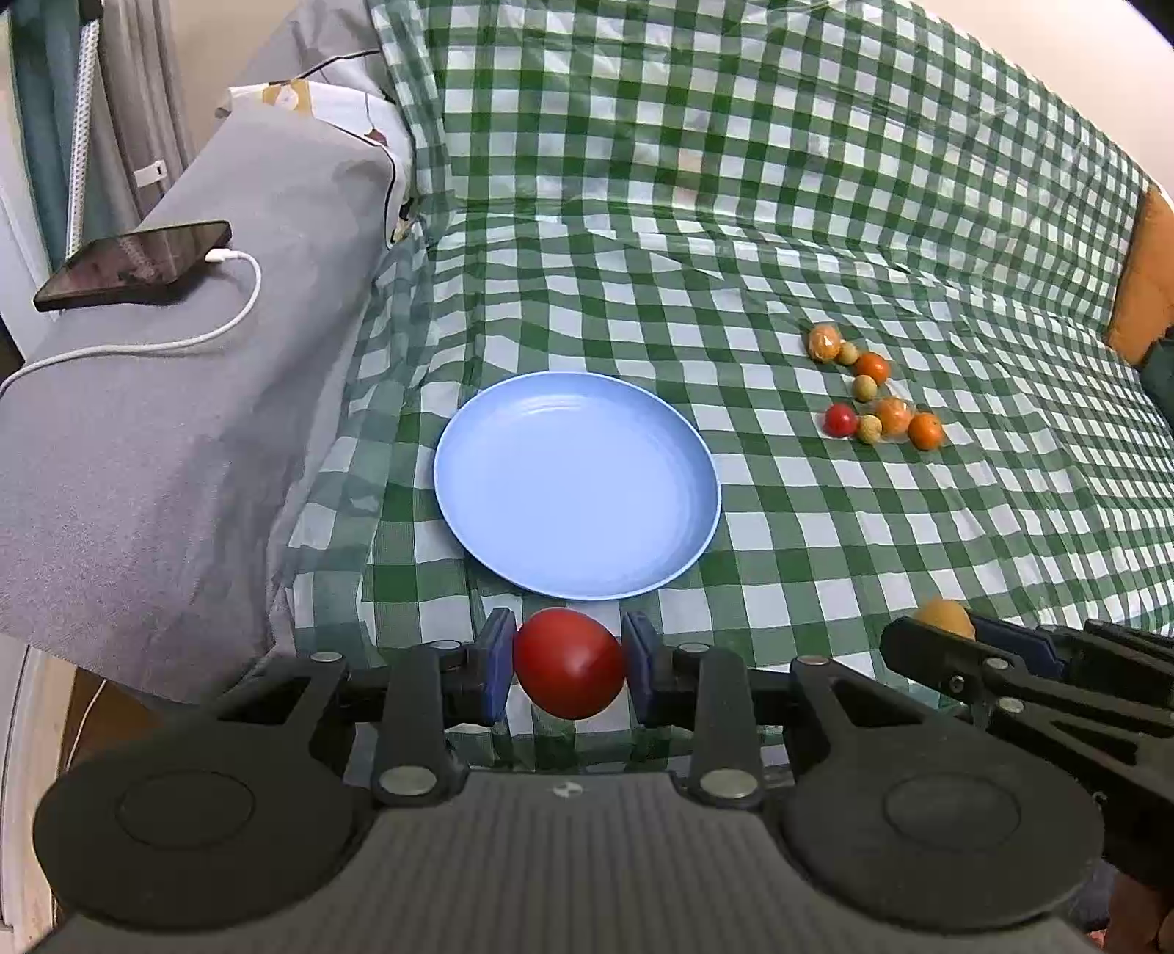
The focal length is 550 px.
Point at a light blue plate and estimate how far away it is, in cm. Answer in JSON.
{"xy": [572, 481], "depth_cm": 39.3}
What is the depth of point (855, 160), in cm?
60.2
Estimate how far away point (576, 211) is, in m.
0.640
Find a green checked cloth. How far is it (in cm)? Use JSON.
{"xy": [650, 194], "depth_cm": 65.1}
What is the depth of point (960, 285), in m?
0.707
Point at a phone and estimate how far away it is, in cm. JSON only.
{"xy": [152, 266], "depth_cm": 24.0}
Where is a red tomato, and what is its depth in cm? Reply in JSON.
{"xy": [569, 664], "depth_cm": 13.1}
